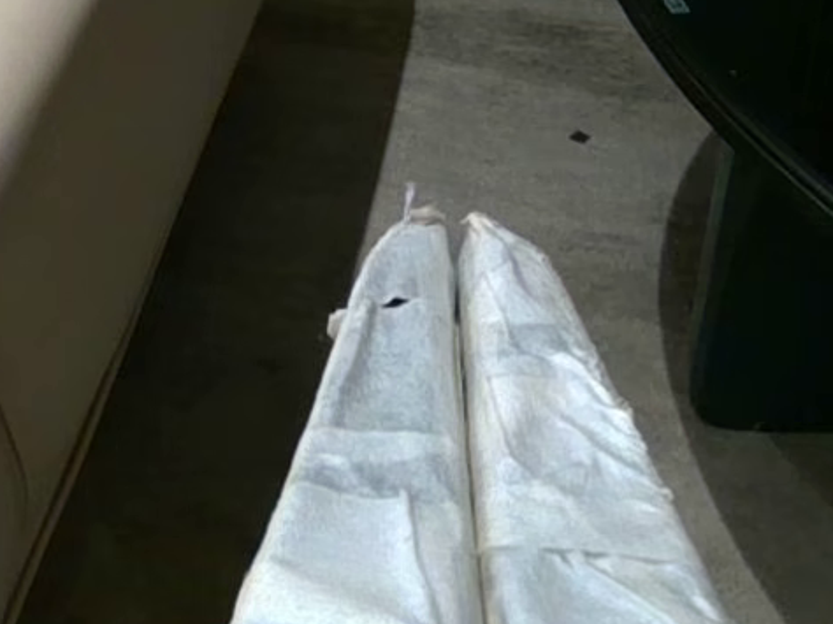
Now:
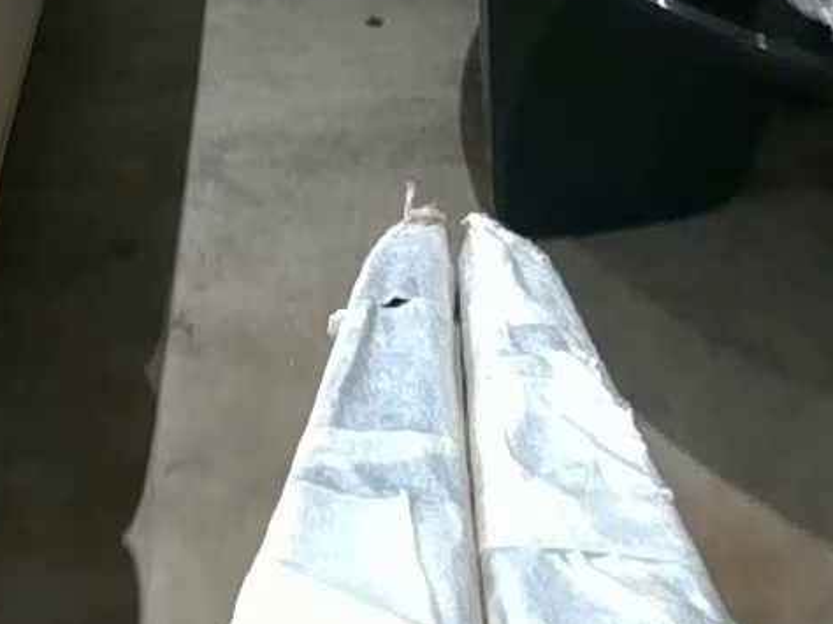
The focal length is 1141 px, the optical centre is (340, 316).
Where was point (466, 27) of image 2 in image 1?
[681, 156]
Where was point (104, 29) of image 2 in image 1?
[288, 104]
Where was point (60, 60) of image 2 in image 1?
[237, 134]
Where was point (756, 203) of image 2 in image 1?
out of view
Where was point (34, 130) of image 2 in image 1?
[197, 211]
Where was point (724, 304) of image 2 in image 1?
out of view
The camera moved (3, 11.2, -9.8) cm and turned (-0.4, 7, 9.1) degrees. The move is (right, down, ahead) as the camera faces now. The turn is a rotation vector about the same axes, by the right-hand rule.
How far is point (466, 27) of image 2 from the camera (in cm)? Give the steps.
Same point in image 1: (681, 156)
Lens distortion: small
With the camera's turn undone = (681, 156) rotated by (0.4, -7, -9.1) degrees = (506, 113)
Parallax in y = 113 - 27 = 86 px
Pixels from centre = 113 - 316 = -203 px
Depth = (focal length * move down - pixels from centre * move ahead) / parallax = (1141 * 11.2 - (-203) * (-9.8)) / 86 = (12779.2 - 1989.4) / 86 = 10789.8 / 86 = 125.5 cm
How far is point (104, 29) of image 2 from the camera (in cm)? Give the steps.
Same point in image 1: (288, 104)
Lens distortion: small
With the camera's turn undone = (288, 104) rotated by (0.4, -7, -9.1) degrees = (113, 115)
Parallax in y = 115 - 29 = 86 px
Pixels from centre = 115 - 316 = -201 px
Depth = (focal length * move down - pixels from centre * move ahead) / parallax = (1141 * 11.2 - (-201) * (-9.8)) / 86 = (12779.2 - 1969.8) / 86 = 10809.4 / 86 = 125.7 cm
